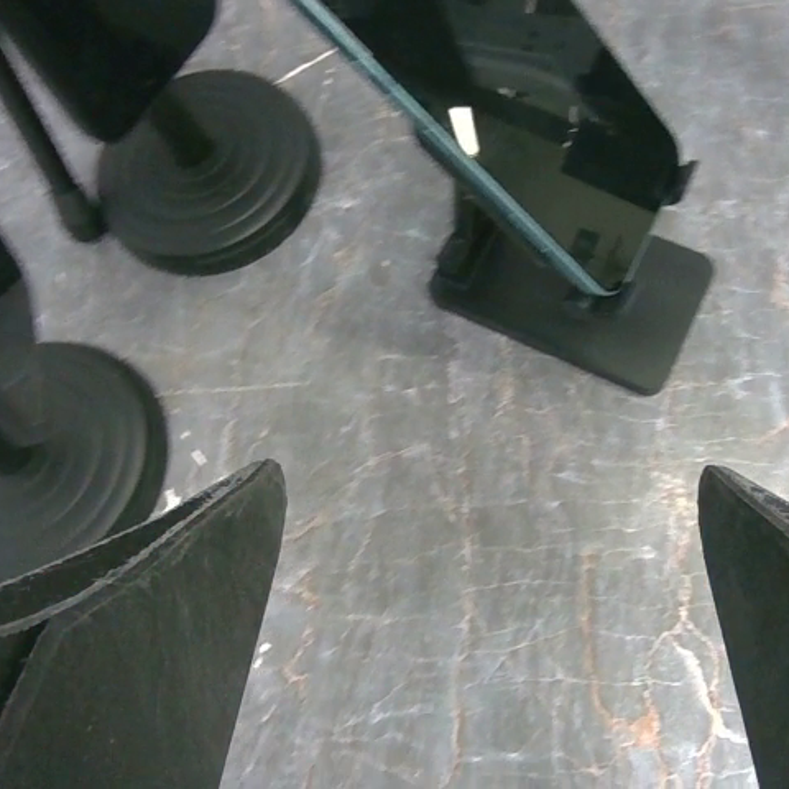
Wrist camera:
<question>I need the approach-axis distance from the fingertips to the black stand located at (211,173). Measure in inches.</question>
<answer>8.6 inches</answer>
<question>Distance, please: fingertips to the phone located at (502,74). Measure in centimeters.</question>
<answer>13.4 centimeters</answer>
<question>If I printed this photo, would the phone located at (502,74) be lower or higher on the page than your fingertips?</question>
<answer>higher</answer>
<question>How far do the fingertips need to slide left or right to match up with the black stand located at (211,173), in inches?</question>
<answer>left 5.3 inches</answer>
